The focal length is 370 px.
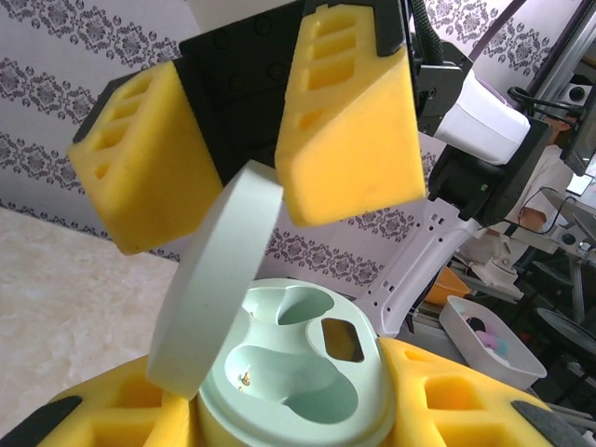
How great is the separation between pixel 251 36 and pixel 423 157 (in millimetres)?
678

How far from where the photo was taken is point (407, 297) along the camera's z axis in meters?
0.463

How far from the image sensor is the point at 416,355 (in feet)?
0.264

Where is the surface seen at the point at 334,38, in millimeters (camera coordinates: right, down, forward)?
(11, -46, 90)

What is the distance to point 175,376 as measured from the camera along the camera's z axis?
6.1 centimetres

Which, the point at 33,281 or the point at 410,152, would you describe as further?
the point at 33,281

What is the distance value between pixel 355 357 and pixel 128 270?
63.2 cm

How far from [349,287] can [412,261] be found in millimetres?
407

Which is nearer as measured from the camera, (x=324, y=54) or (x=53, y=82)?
(x=324, y=54)

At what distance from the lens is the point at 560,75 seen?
2.189 feet

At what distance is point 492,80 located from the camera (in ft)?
2.272

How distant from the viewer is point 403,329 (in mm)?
825

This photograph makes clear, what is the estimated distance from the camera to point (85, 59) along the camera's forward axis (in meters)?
0.623

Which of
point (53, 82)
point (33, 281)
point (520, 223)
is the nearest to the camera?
point (33, 281)

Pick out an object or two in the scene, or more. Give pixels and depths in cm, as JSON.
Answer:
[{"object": "lid", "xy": [212, 289], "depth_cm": 5.7}, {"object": "charging case", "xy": [365, 371], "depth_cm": 7.4}]

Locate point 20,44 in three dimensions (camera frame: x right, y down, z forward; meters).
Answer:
(-0.454, -0.306, 0.608)

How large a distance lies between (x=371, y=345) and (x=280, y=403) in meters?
0.026

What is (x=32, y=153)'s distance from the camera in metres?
0.682
